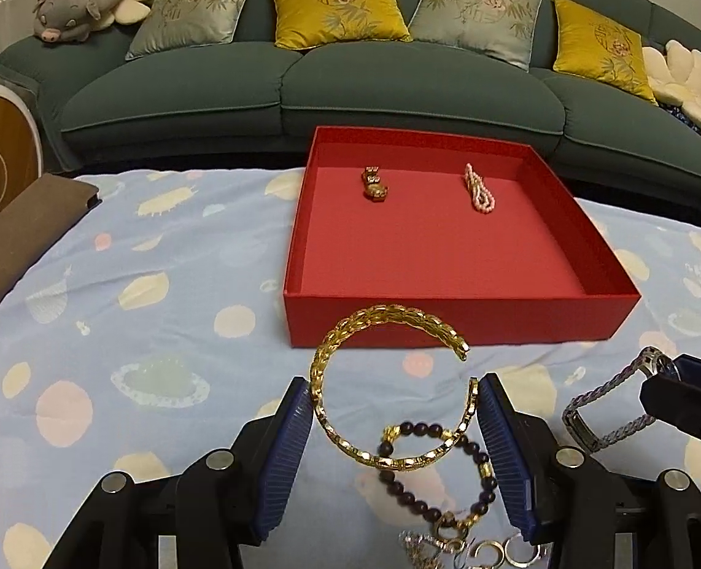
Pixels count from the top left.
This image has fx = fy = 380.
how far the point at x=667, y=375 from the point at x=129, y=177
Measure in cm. about 52.2 cm
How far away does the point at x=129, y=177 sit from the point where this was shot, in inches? about 15.6 in
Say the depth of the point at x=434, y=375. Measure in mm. about 225 mm
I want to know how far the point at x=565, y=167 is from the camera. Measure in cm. about 90.3 cm
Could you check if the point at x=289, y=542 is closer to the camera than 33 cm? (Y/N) Y
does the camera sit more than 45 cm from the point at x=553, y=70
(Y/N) Y
